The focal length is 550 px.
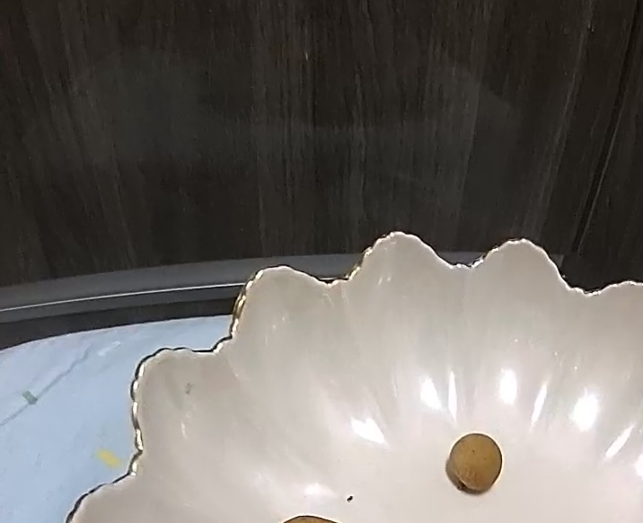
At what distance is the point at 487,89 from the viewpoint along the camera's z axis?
37.5 cm

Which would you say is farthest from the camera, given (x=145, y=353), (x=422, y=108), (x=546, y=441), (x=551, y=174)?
(x=551, y=174)

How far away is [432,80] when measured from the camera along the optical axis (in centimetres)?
36.9

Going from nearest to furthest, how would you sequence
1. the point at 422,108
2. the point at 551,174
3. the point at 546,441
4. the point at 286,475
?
the point at 286,475 < the point at 546,441 < the point at 422,108 < the point at 551,174

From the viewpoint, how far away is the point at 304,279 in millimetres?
229

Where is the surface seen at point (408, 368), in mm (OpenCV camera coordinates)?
(39, 47, 240)

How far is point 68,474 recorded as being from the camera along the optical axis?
0.713ft

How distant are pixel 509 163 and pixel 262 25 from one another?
20.9cm

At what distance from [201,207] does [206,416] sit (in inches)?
9.42

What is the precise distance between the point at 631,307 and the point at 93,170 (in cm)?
35.1

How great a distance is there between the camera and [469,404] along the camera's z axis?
24.1 cm

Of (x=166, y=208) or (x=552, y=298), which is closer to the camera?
(x=552, y=298)

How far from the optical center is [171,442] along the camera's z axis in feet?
0.58

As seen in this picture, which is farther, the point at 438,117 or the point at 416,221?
the point at 416,221

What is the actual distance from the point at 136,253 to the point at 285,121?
0.15 meters

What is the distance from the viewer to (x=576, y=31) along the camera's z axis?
0.35 meters

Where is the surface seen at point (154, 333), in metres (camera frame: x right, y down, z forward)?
(-0.094, 0.038, 0.298)

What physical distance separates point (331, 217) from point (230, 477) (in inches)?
10.39

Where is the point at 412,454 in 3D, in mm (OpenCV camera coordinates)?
(40, 82, 226)

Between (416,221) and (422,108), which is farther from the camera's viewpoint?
(416,221)

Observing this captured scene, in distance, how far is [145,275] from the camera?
428 millimetres

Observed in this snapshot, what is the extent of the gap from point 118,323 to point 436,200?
10.69 inches

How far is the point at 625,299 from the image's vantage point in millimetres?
236
